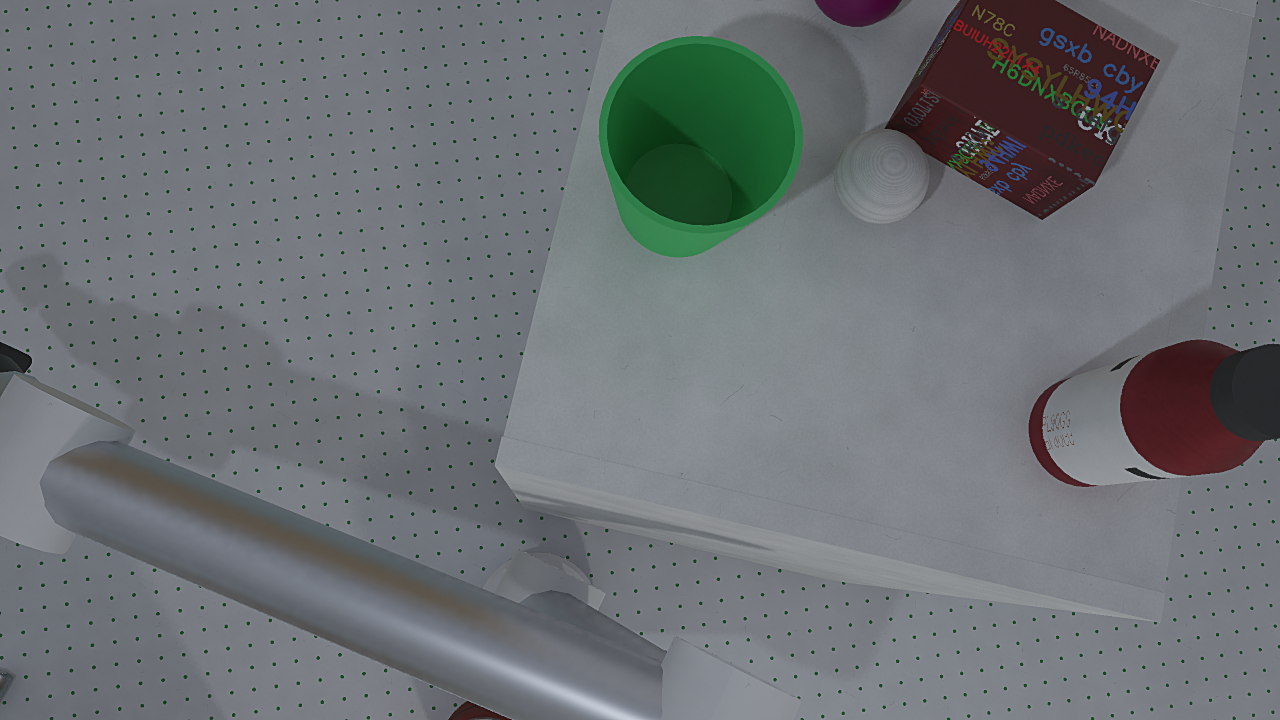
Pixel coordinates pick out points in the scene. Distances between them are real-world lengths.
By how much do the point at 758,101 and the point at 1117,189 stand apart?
0.186m

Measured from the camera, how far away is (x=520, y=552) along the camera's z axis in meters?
0.966

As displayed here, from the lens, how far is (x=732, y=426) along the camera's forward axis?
1.685 feet

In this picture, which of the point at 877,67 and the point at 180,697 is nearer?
the point at 877,67

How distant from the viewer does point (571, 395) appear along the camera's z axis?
511 mm

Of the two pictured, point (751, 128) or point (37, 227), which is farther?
point (37, 227)

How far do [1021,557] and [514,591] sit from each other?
0.516 metres

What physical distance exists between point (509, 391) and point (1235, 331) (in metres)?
0.698

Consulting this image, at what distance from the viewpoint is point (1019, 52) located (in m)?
0.491

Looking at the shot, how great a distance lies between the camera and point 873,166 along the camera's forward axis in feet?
1.626

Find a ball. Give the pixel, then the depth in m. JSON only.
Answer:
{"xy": [881, 176], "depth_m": 0.495}

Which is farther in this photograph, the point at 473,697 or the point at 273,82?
the point at 273,82

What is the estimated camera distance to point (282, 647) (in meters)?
1.059

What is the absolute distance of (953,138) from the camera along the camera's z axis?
20.14 inches

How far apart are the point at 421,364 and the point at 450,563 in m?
0.182

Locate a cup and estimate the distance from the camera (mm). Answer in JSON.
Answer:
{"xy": [697, 142], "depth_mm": 523}

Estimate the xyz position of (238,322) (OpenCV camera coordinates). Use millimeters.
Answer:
(-364, -34, 1099)

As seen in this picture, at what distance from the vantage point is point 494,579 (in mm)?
1047

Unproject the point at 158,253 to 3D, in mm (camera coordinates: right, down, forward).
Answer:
(-438, -97, 1103)
